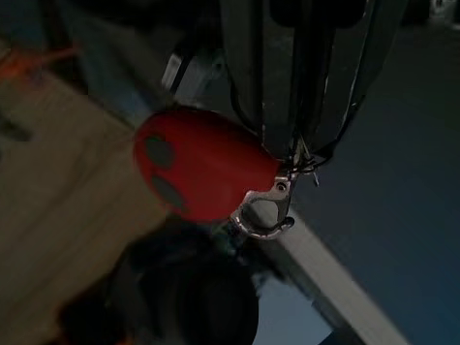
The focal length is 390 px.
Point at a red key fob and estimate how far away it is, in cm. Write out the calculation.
Position in the image: (199, 161)
Edges: (157, 114), (241, 203)
Size in pixels = √((241 − 157)² + (203 − 114)²) = 122 px
True size ≈ 3.2 cm
Distance = focal length × true size / size in pixels = 390 × 3.2 / 122 = 10.2 cm
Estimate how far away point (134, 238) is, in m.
0.53
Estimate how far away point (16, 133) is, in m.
0.26
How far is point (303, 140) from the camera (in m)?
0.09
